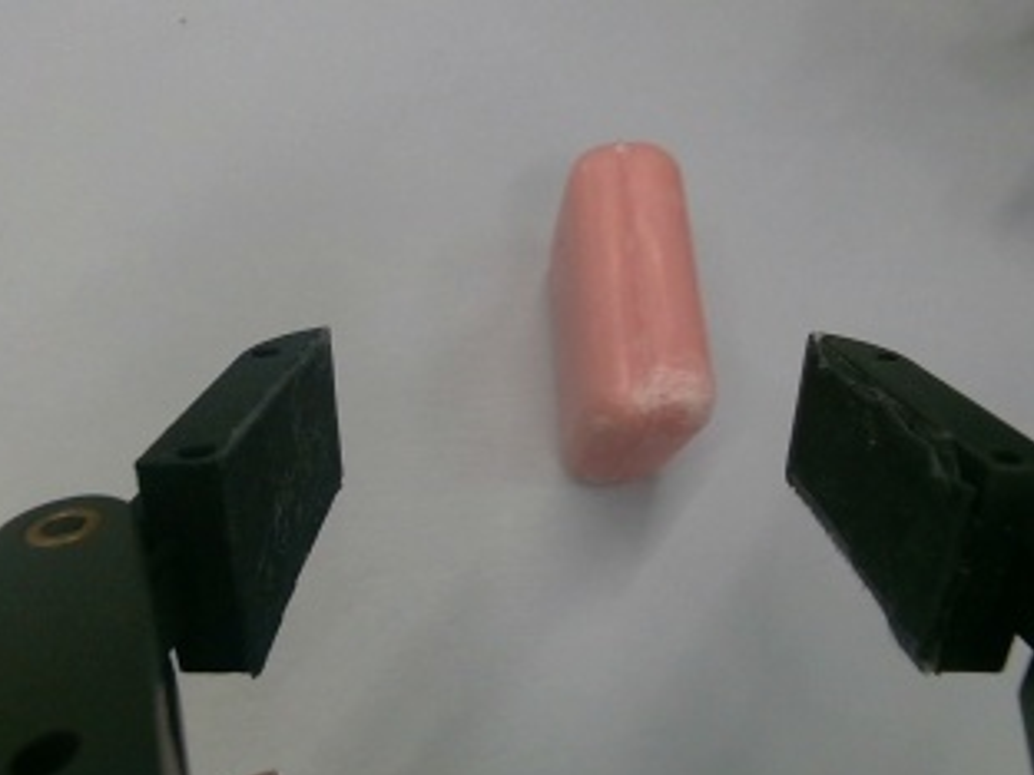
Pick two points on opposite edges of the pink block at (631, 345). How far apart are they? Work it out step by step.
Physical span ~ 8.4 cm
Edge pixels: (616, 143), (642, 476)
Span in pixels = sqrt((642 - 616)**2 + (476 - 143)**2) = 334 px
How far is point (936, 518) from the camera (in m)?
0.077
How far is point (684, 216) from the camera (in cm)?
17.3
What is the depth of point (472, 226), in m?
0.229
